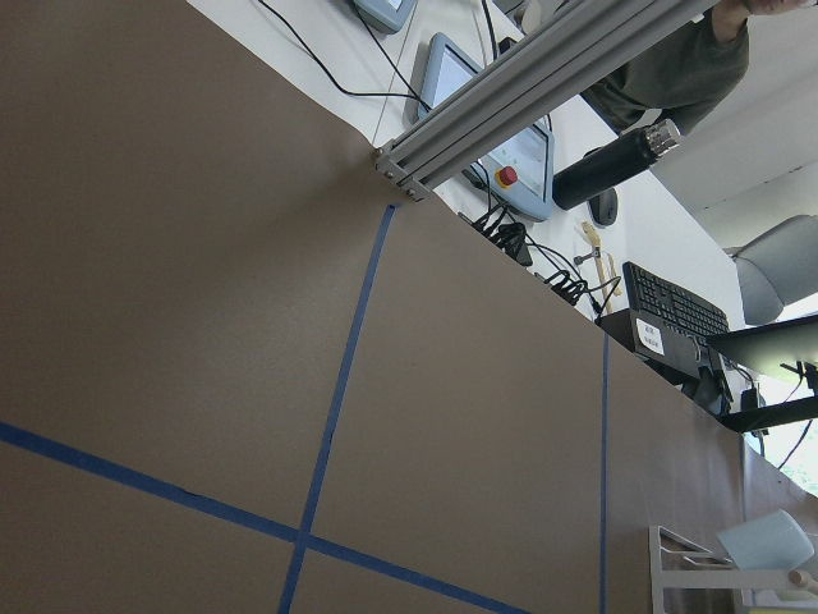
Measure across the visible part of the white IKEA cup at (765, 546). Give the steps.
Physical size ≈ 8.4 cm
Edge pixels: (732, 559), (804, 532)
Size in the image = √((804 − 732)² + (559 − 532)²) = 77 px
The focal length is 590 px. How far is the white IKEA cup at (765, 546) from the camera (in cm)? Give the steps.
Distance = focal length × physical size / size in the image = 590 × 8.4 / 77 = 64.4 cm
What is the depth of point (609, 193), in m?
1.180
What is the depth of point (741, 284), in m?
2.155
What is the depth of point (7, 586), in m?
0.326
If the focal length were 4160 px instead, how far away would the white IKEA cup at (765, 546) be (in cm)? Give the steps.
Distance = focal length × physical size / size in the image = 4160 × 8.4 / 77 = 453.8 cm
